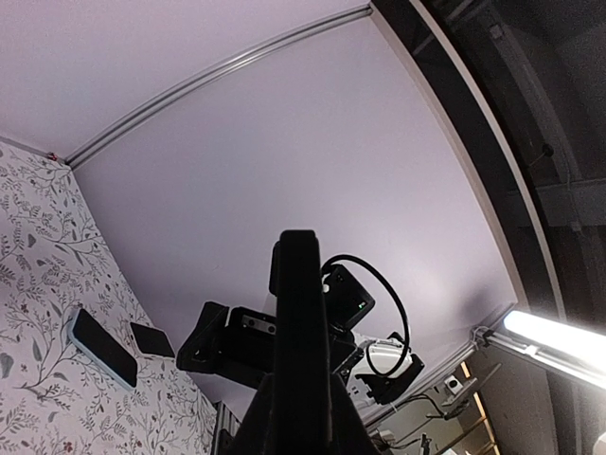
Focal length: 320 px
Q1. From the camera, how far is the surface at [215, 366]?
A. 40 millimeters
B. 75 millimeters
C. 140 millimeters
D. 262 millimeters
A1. D

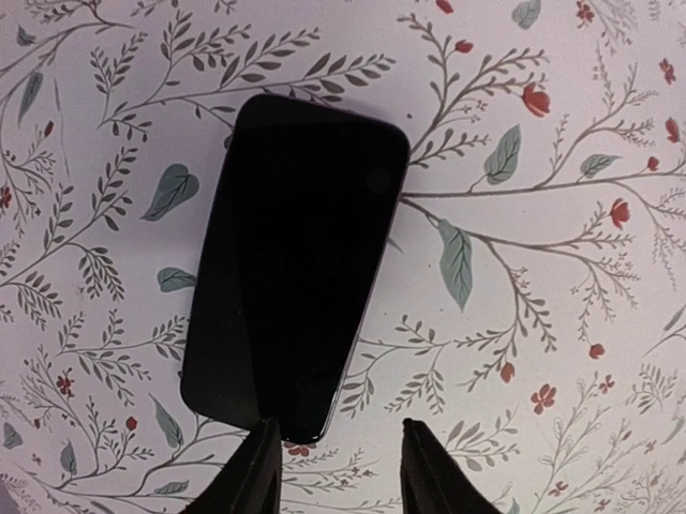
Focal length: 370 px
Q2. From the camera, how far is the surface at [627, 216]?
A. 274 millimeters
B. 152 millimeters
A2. B

